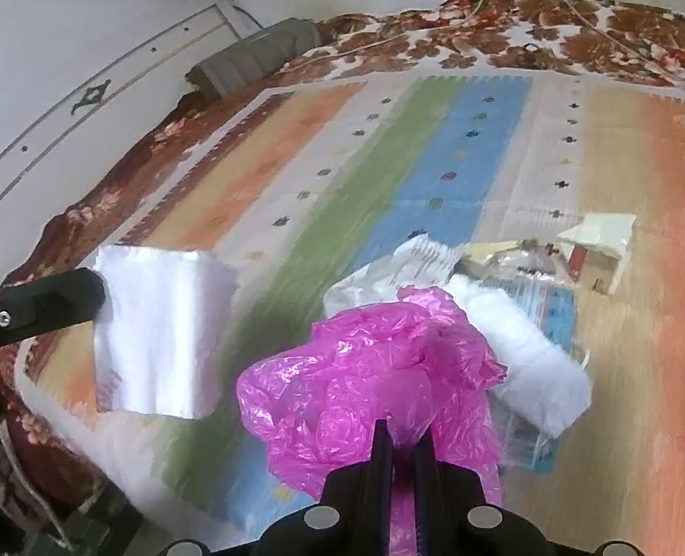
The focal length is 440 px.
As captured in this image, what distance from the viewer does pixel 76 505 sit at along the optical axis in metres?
0.712

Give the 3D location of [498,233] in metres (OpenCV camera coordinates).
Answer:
(0.162, -0.050, 0.439)

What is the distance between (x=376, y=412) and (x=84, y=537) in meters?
1.011

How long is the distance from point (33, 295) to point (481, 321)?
27.6 centimetres

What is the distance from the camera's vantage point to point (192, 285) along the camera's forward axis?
0.153 m

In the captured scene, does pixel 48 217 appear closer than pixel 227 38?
Yes

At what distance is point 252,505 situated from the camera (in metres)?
0.312

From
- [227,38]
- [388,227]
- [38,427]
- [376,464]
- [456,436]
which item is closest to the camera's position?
[376,464]

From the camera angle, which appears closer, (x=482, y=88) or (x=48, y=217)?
(x=482, y=88)

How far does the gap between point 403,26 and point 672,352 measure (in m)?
1.046

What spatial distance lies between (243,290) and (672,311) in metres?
0.448

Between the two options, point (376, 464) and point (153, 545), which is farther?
point (153, 545)

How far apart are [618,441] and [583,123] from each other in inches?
19.08

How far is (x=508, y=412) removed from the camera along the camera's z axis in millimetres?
267

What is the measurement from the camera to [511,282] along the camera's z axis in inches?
13.46

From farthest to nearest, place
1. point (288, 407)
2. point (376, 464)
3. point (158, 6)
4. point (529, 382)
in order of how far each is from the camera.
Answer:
point (158, 6)
point (529, 382)
point (288, 407)
point (376, 464)

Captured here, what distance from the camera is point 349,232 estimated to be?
51.6 cm

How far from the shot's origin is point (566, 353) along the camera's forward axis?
0.932 feet

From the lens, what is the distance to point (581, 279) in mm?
349

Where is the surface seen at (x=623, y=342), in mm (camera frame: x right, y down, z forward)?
(230, 49, 306)

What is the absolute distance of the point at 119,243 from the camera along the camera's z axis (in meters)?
0.715

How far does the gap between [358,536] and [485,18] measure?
117.1 centimetres

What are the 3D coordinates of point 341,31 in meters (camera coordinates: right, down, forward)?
(-0.024, -0.709, 1.122)
